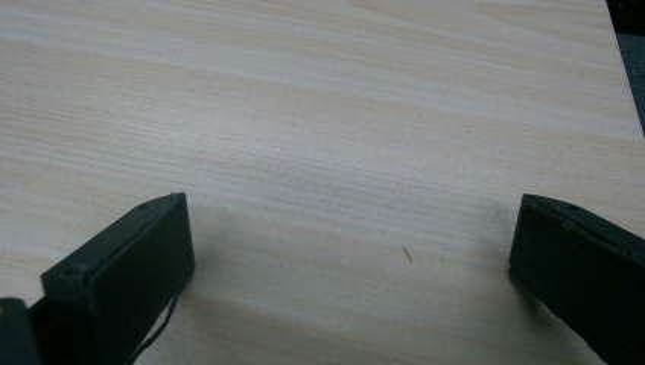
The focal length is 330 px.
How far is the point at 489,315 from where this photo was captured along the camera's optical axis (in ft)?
0.32

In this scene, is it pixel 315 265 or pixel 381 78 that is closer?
pixel 315 265

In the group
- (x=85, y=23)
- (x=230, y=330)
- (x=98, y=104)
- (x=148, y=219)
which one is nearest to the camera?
(x=148, y=219)

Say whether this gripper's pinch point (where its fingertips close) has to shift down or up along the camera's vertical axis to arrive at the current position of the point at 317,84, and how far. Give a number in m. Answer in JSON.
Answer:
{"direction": "up", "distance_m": 0.049}

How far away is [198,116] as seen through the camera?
0.13 metres

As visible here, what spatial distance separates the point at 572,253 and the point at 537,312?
3.9 cm

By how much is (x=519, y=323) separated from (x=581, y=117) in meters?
0.09

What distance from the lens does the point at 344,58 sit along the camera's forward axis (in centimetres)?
14.3

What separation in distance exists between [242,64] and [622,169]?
15.4cm

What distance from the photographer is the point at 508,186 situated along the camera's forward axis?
0.385ft

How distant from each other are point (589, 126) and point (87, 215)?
18.9 centimetres

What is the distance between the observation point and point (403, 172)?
0.12 meters

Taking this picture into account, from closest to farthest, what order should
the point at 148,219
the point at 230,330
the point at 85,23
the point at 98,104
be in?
the point at 148,219
the point at 230,330
the point at 98,104
the point at 85,23

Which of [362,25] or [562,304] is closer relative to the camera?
[562,304]

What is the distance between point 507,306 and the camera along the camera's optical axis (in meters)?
0.10

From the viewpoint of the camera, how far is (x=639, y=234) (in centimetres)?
11.0

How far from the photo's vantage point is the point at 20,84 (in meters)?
0.13

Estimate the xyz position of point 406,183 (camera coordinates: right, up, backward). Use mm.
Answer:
(31, 0, -117)

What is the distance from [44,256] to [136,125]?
5.3cm

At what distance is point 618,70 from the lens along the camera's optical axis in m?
0.14

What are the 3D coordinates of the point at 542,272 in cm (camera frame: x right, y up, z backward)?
(5.3, -2.1, -7.8)

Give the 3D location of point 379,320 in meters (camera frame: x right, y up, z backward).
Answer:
(0.017, -0.040, -0.097)

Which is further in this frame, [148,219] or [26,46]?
[26,46]

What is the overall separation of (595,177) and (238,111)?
137 millimetres

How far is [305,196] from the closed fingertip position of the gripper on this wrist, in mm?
15

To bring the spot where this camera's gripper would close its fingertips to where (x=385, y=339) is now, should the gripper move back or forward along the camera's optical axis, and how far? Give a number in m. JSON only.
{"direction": "back", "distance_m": 0.018}

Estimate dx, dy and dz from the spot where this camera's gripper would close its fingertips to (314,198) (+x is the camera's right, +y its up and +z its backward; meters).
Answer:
(-0.011, 0.003, -0.002)
